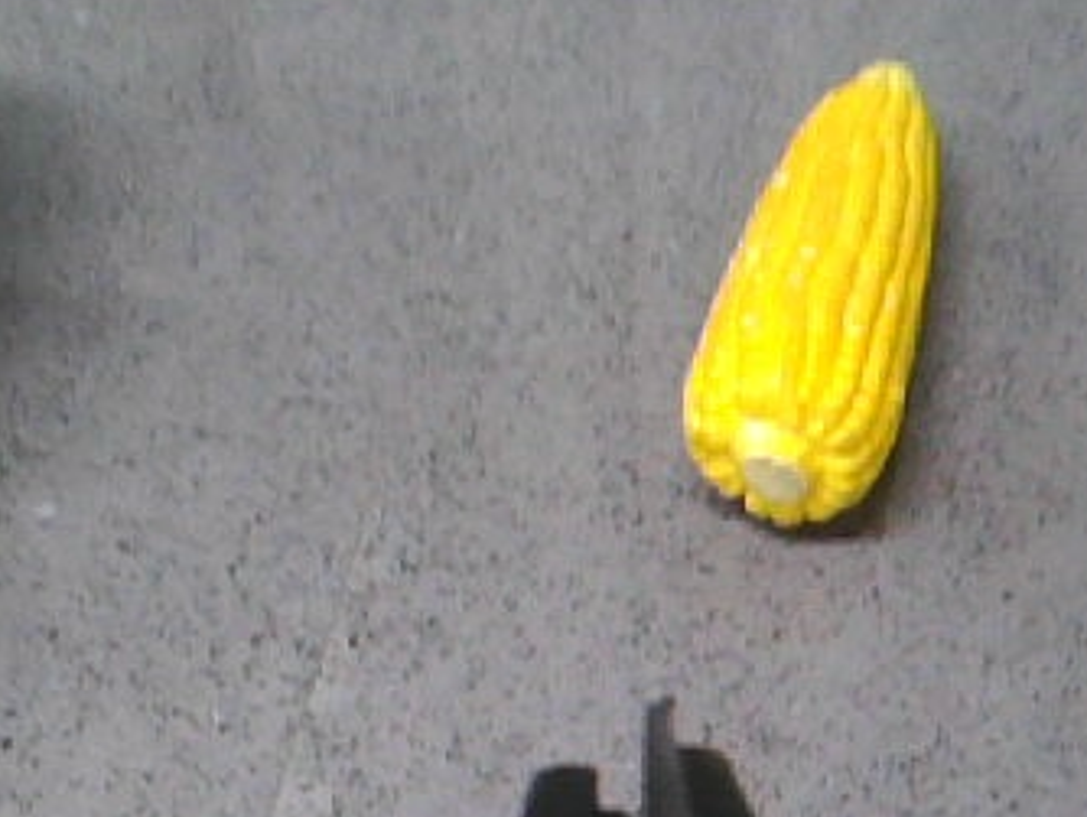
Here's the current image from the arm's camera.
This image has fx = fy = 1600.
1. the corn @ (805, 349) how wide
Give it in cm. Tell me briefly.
For the corn @ (805, 349), the width is 4.9 cm.
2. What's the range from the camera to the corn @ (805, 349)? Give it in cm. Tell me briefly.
From the lens, the corn @ (805, 349) is about 37.2 cm away.
